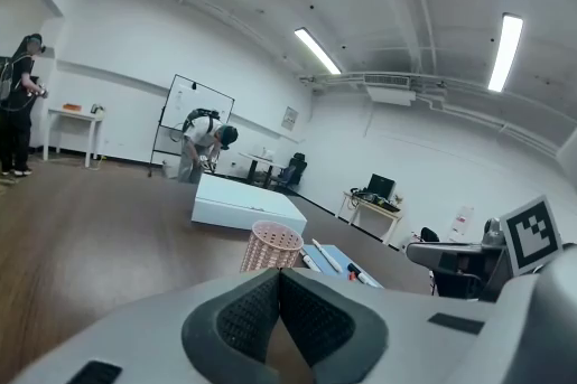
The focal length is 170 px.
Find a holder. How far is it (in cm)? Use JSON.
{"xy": [271, 246], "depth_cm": 22.4}
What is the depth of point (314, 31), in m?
2.468
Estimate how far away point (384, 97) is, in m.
2.965
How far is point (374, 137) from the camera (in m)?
3.428
